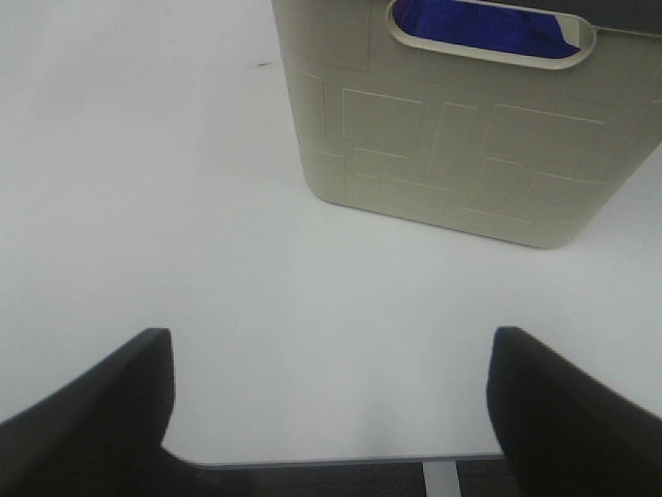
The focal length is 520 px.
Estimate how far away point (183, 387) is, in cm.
28.2
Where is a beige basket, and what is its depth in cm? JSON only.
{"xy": [455, 136], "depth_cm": 26.4}
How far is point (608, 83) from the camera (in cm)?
21.7
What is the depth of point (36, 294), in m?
0.310
